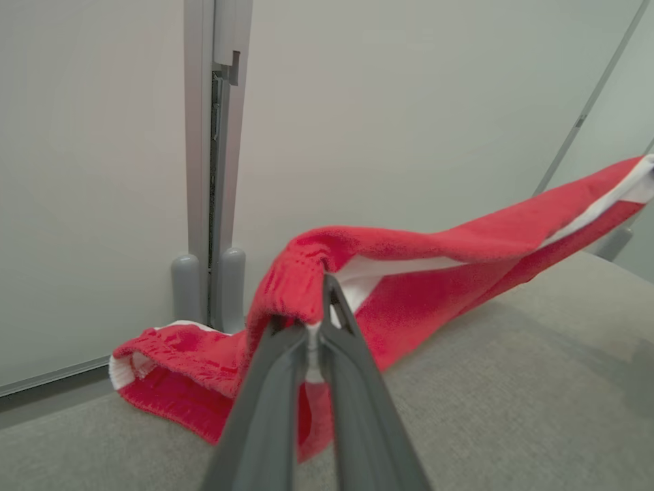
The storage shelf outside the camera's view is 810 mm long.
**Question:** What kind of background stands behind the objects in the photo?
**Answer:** Plain, pale panels with grey vertical framing stand behind them.

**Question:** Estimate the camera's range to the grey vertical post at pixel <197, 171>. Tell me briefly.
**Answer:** Close to 17.0 inches.

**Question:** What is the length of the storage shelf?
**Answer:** 810 mm

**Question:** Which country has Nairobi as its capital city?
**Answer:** Nairobi is the capital city of Kenya.

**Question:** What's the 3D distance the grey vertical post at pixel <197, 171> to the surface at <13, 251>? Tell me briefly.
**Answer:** Looks like 8.7 inches.

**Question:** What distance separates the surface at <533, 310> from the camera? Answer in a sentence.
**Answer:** I'd estimate 14.1 inches.

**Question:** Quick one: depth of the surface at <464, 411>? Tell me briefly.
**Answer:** Approximately 8.5 inches.

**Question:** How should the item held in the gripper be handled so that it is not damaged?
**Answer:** It should be lifted gently and kept from snagging or being pulled too hard.

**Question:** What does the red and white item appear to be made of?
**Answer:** It appears to be made of a soft fabric.

